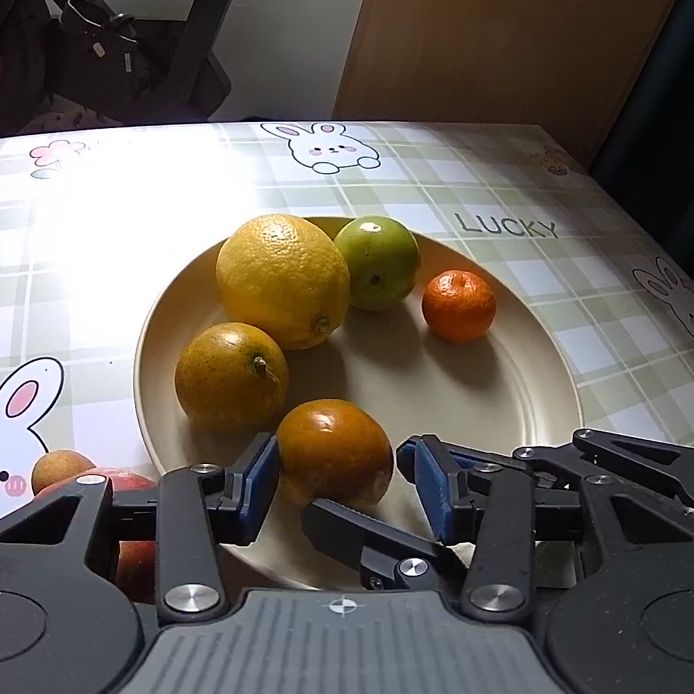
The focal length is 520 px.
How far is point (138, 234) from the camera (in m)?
0.271
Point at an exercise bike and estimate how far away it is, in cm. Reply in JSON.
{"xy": [78, 29], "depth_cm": 60.5}
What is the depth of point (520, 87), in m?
0.510
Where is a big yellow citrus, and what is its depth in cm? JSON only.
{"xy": [284, 280], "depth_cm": 19.7}
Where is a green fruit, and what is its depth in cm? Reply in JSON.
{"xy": [377, 261], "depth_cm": 23.8}
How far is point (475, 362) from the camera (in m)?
0.254
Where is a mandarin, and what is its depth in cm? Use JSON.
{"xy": [459, 306], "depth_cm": 24.4}
